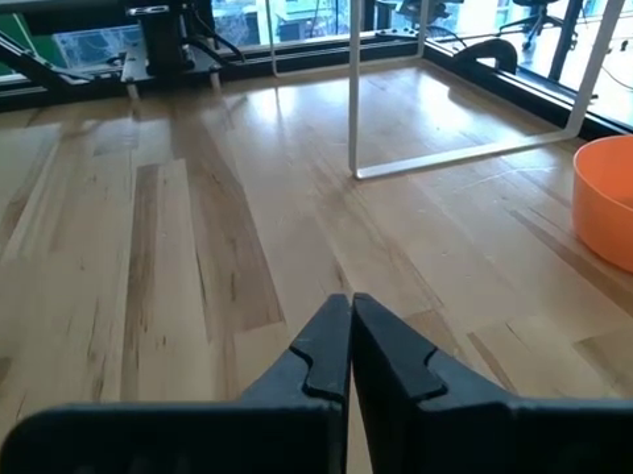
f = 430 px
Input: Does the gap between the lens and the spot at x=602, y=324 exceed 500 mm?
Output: no
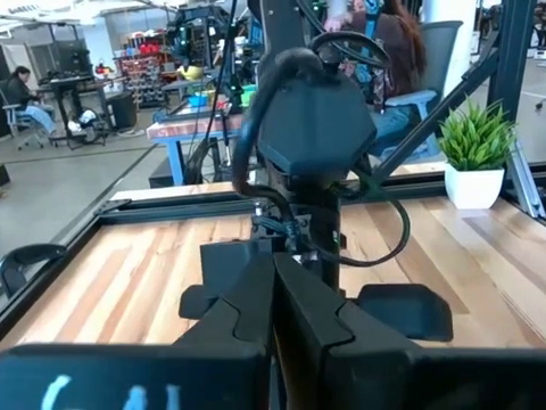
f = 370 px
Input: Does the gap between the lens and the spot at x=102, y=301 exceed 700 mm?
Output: no
